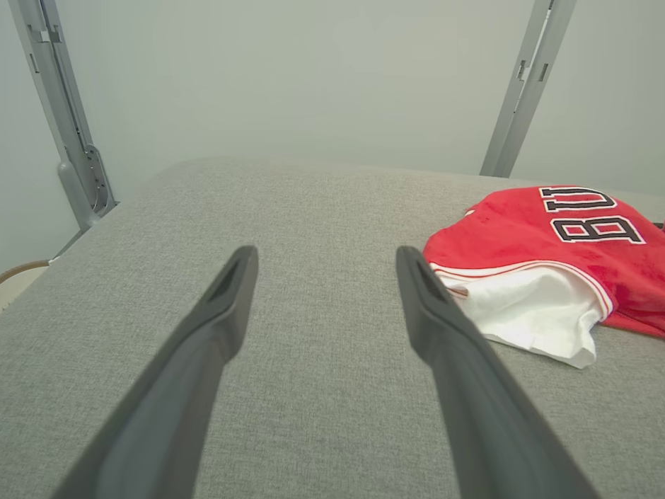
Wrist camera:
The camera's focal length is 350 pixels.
Question: Estimate the true distance between the spot at (132, 26) and the spot at (230, 144). In m, please. Round it. Leave out the unit.
Answer: 0.31

Question: So how far is the spot at (339, 23) from the spot at (400, 224) in m? Round it. Leave out the unit.
Answer: 0.52

Question: How far does the camera sit from the spot at (292, 428) in m? Round it. Leave out the unit.
Answer: 0.21

Question: What is the Euclidean distance between the spot at (175, 420) and the spot at (292, 428) in m? Round it. Leave out the unit.
Answer: 0.17

Question: Can you see whether the spot at (132, 26) or the spot at (175, 420) is farther from the camera?
Answer: spot at (132, 26)

Question: Is it the spot at (339, 23) or the spot at (400, 224) that's closer to the camera?
Answer: spot at (400, 224)

